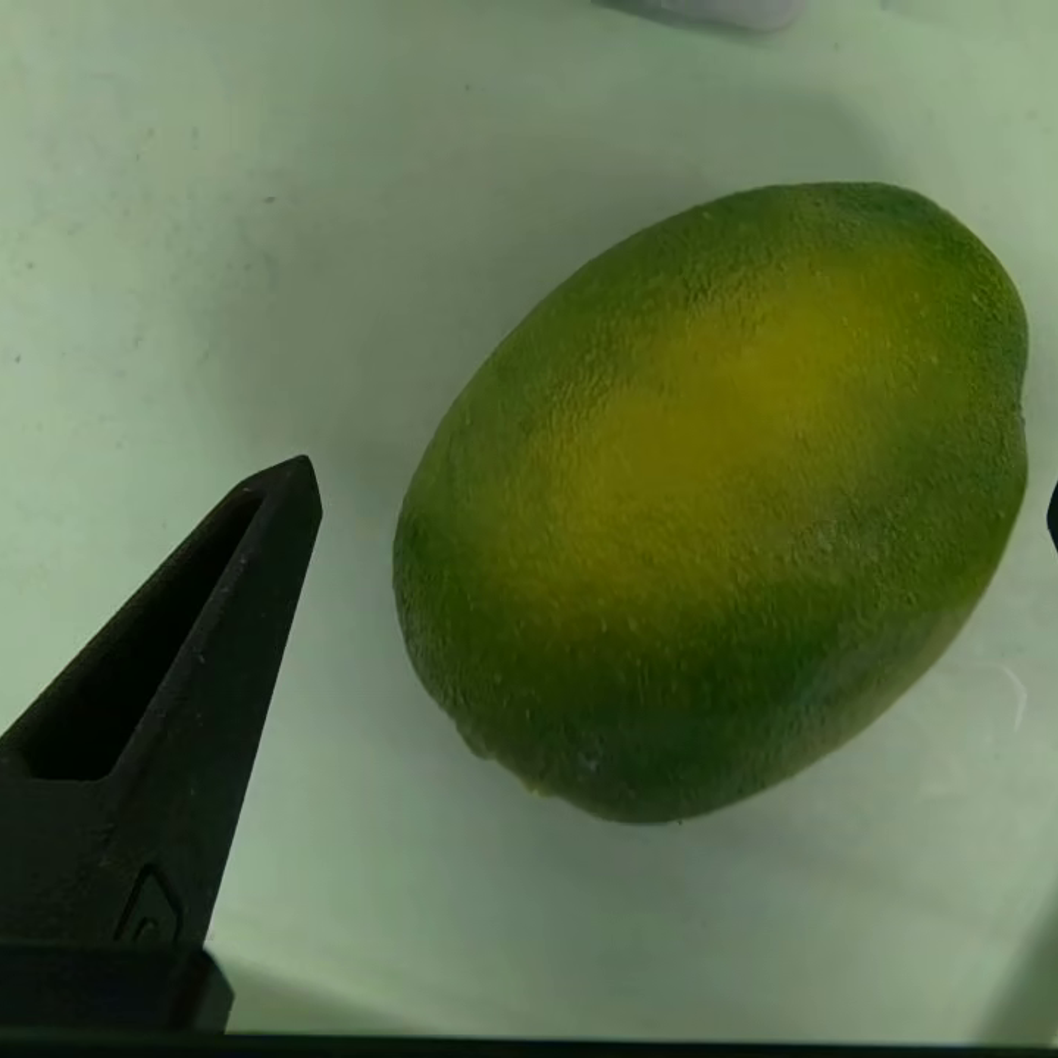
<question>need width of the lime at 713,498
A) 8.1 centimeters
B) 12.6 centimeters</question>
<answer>A)</answer>
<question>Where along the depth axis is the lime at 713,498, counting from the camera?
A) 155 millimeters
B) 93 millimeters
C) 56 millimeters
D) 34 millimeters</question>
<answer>B)</answer>
